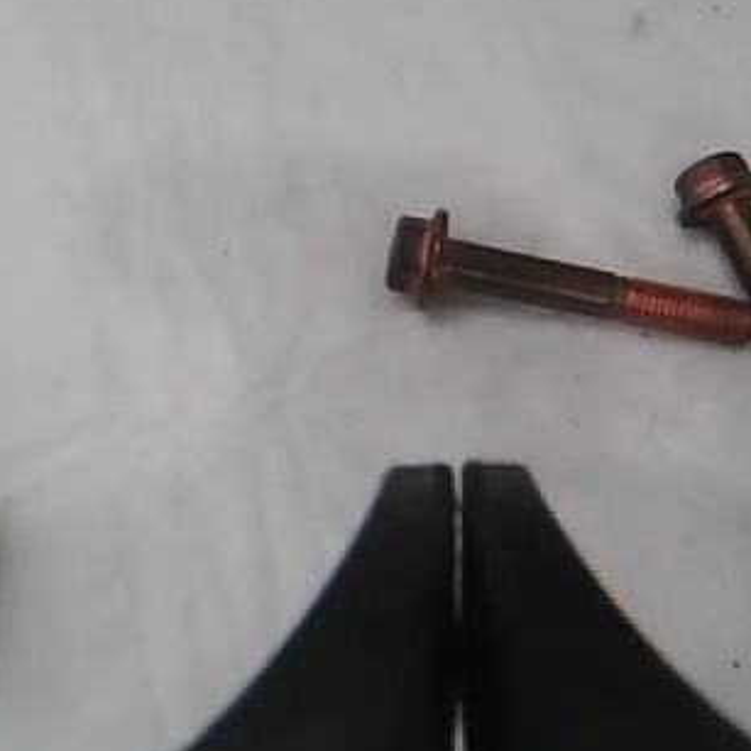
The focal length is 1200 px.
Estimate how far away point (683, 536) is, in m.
0.229
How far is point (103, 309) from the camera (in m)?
0.238
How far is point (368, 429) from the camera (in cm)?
23.2
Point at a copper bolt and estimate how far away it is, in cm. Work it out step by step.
Pixel: (424, 258)
Edges: (389, 254), (715, 293)
Size in pixels = √((715 − 389)² + (293 − 254)²) = 328 px
True size ≈ 6.7 cm
Depth = focal length × true size / size in pixels = 1200 × 6.7 / 328 = 24.5 cm
